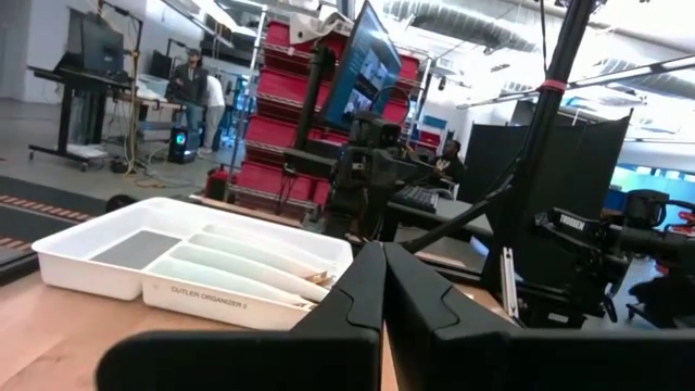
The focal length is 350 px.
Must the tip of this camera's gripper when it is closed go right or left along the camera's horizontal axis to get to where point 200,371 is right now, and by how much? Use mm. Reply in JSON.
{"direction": "left", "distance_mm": 25}

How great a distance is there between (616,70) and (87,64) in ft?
19.203

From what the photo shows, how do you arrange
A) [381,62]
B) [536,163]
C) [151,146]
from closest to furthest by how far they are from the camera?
[536,163], [381,62], [151,146]

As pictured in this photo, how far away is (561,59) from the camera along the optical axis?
2.319 ft

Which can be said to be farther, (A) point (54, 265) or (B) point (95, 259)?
(B) point (95, 259)

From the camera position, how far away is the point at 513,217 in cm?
75.4

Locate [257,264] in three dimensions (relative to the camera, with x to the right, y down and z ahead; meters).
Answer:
(-0.138, 0.097, 0.526)

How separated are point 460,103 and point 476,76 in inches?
17.44

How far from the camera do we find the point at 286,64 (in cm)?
255.4

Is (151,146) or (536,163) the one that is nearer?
(536,163)

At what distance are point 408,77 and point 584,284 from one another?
2.082 metres

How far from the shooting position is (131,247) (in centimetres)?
54.0

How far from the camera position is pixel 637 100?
185.35 inches

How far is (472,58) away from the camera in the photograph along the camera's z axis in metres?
5.202

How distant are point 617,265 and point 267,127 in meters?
2.303

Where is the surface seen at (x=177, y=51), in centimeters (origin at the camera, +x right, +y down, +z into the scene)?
(-260.3, -222.5, 526.7)

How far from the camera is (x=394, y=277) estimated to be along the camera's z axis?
0.269 feet

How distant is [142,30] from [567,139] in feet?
18.094

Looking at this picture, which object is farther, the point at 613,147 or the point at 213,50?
the point at 213,50

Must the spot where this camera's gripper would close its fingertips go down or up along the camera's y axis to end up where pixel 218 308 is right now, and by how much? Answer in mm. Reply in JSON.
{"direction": "down", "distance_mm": 108}

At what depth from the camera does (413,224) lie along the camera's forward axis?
1200mm

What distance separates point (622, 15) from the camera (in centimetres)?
371.7

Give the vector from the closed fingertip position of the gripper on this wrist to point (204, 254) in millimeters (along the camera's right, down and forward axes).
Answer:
(-223, 62, 404)

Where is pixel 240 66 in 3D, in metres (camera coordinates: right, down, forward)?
(-1.778, -2.146, 5.685)

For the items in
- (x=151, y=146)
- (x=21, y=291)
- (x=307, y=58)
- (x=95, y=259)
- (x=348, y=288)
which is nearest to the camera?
(x=348, y=288)

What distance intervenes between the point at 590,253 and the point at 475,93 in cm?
507.7

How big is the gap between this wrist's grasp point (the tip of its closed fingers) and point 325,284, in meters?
0.480
